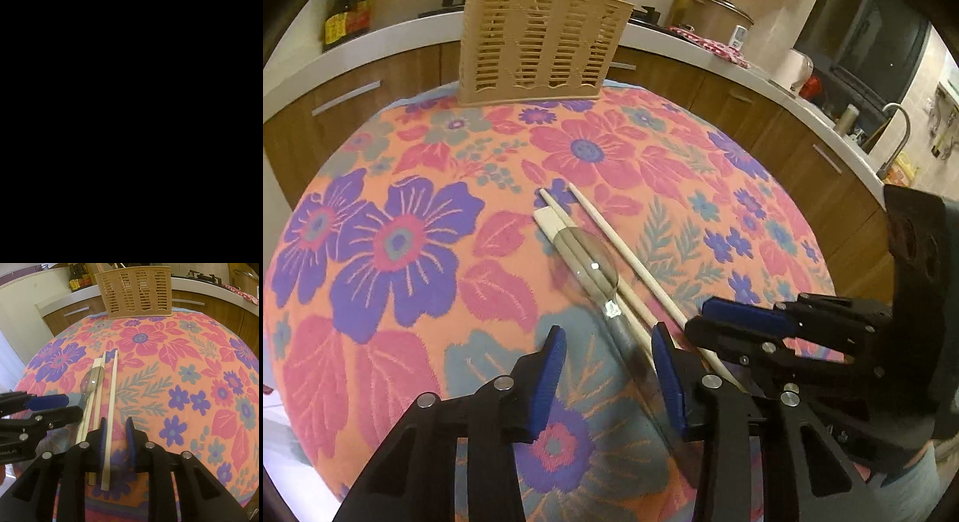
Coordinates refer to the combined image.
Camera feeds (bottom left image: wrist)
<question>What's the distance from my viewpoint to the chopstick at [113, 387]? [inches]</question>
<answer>That's 6.3 in.</answer>
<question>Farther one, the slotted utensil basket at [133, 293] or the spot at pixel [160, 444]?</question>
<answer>My answer is the slotted utensil basket at [133, 293].</answer>
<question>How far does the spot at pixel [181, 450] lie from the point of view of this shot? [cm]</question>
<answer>Around 10.6 cm.</answer>
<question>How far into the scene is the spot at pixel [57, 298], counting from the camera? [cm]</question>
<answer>Estimated at 49.0 cm.</answer>
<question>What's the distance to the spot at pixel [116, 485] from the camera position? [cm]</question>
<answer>The camera is 9.4 cm from the spot at pixel [116, 485].</answer>
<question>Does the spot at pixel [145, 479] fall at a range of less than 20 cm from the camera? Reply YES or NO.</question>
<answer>YES</answer>
